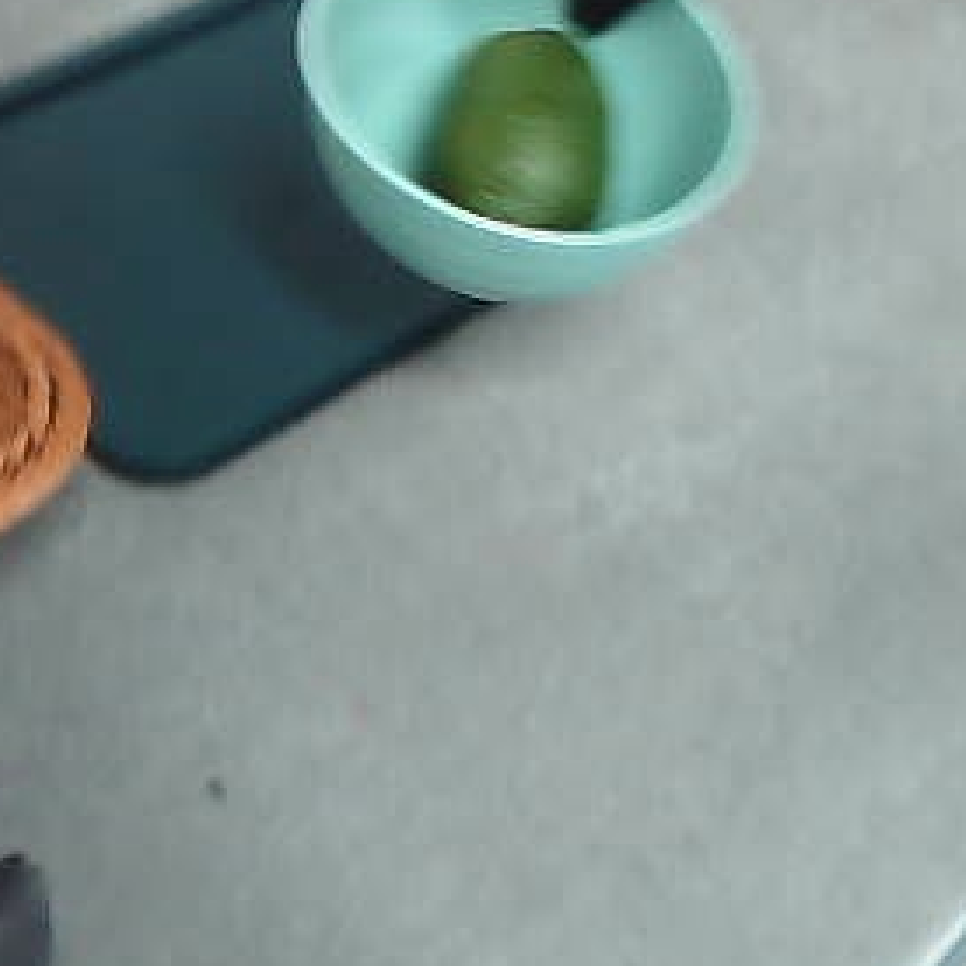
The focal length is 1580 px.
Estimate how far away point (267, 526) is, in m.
0.453
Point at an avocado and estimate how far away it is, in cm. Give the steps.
Location: (523, 113)
Opposite edges: (439, 129), (607, 129)
Size in the image = 607 - 439 = 168 px
Actual size ≈ 5.3 cm
Depth = focal length · actual size / size in the image = 1580 · 5.3 / 168 = 49.8 cm
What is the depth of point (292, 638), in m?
0.432
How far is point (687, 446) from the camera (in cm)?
49.3
